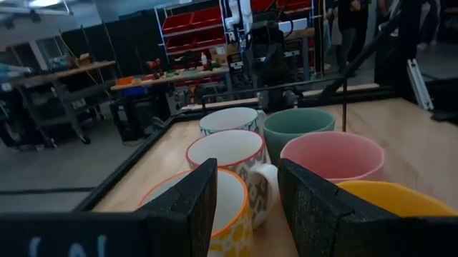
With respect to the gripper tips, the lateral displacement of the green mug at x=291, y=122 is 8 cm right.
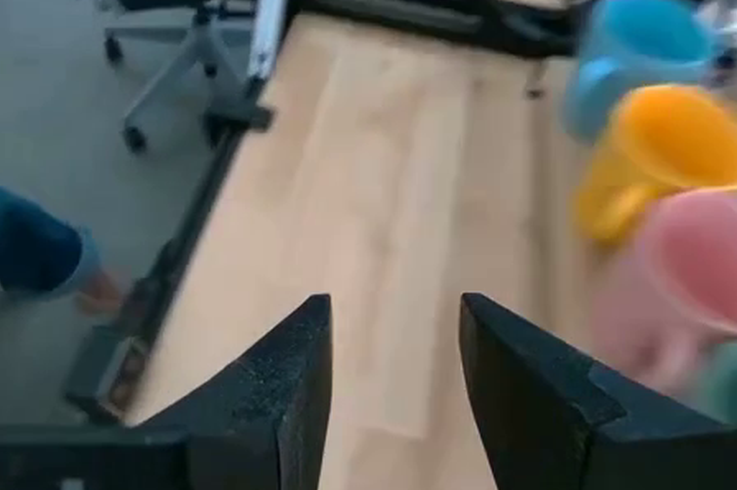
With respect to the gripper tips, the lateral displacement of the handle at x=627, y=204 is 17 cm right.
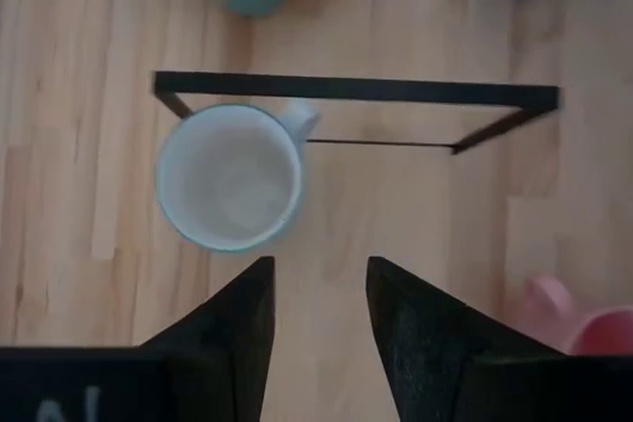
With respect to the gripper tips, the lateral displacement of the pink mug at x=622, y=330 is 24 cm right.
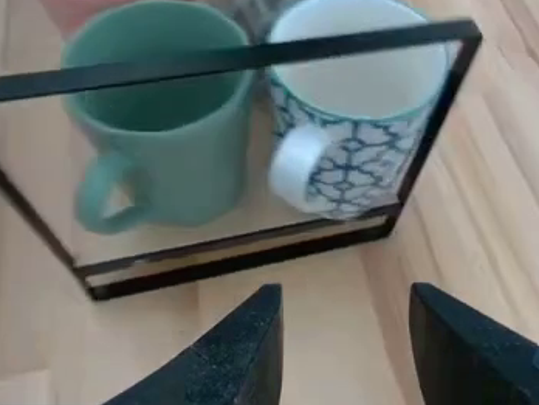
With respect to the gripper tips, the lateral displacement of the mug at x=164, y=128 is 7 cm left.
